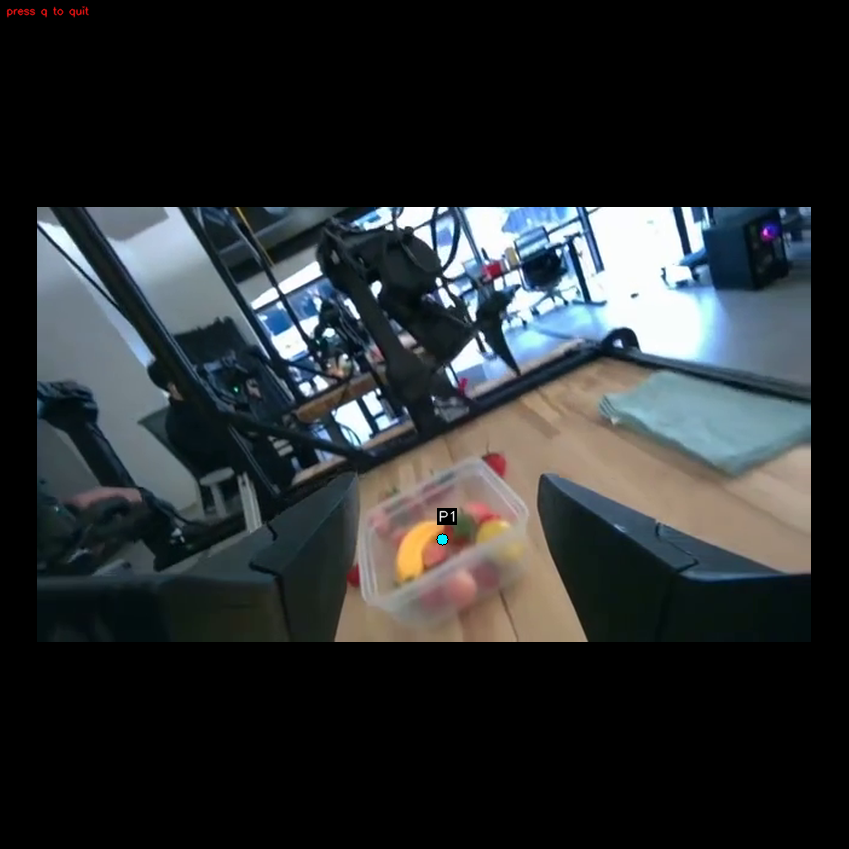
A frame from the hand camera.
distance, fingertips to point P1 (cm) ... 36.3
